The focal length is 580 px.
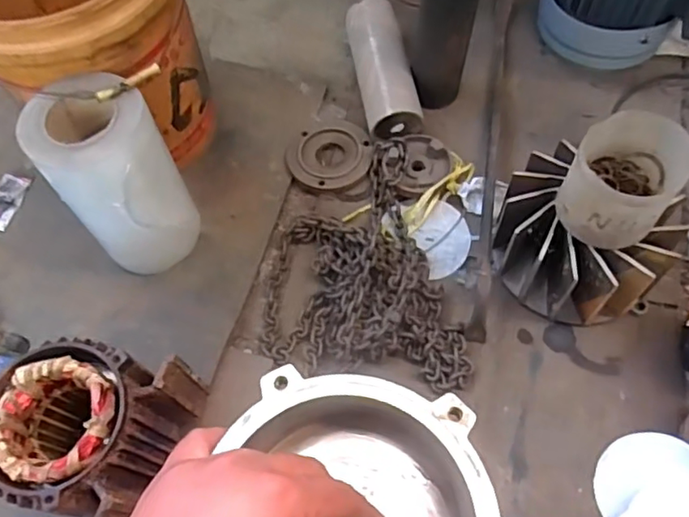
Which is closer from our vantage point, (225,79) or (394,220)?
(394,220)

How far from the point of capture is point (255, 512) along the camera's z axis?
0.247 metres

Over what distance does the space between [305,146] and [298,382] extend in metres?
0.632

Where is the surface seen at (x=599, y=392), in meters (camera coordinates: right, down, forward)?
(0.324, 0.170, 0.738)

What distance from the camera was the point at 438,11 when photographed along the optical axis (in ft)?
2.640

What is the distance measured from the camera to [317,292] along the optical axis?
80.3cm

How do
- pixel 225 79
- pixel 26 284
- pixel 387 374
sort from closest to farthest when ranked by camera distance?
pixel 387 374 → pixel 26 284 → pixel 225 79

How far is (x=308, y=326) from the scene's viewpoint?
2.559 ft

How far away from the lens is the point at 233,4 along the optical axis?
110.7cm

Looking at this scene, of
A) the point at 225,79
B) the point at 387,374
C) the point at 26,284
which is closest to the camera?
the point at 387,374

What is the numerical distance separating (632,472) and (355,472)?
0.473 meters

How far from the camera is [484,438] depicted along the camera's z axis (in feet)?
2.339

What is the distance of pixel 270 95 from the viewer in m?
0.980

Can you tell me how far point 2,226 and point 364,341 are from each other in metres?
0.588

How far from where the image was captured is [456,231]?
842mm

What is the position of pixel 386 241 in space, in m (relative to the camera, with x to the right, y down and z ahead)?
(0.059, -0.023, 0.822)

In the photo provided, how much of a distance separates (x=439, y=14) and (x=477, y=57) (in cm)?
22.7

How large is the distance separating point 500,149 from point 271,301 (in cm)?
42.2

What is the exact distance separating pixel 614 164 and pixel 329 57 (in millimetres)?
538

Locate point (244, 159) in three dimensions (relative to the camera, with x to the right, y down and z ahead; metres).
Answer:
(-0.155, -0.154, 0.900)

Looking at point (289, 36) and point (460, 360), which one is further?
point (289, 36)

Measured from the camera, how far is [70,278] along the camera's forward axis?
842mm
